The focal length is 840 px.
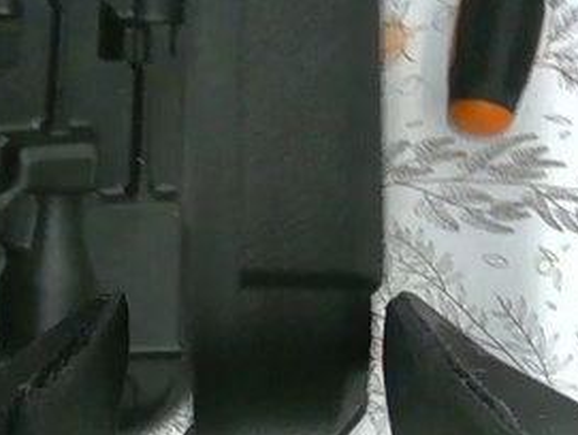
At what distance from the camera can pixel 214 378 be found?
0.453 ft

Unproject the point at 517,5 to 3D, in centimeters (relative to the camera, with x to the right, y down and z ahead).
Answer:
(7.7, -7.2, 28.5)

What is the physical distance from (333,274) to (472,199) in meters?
0.18

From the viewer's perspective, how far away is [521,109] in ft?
1.01

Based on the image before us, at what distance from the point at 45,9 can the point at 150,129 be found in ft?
0.21

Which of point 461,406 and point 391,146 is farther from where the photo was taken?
point 391,146

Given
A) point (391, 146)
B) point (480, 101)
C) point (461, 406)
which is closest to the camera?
point (461, 406)

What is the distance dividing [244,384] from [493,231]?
180 mm

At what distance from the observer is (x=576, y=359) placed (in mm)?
285

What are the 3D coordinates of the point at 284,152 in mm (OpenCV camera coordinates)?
(-1, -11, 138)

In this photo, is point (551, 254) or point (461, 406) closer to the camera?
point (461, 406)

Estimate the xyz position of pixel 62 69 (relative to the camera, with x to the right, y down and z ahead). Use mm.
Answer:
(-86, -56, 313)

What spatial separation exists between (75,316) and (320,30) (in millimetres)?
62

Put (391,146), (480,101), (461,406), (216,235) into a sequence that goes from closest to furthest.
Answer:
(461,406)
(216,235)
(480,101)
(391,146)

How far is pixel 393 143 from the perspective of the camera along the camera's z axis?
1.024ft

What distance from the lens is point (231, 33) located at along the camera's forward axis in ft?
0.46

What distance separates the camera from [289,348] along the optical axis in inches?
5.47

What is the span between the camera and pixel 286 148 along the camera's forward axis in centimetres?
13.8

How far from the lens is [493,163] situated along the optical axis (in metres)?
0.30

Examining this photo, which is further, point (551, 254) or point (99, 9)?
point (99, 9)

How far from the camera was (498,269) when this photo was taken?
296 millimetres

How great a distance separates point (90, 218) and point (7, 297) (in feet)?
0.15

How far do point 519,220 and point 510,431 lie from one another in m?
0.22
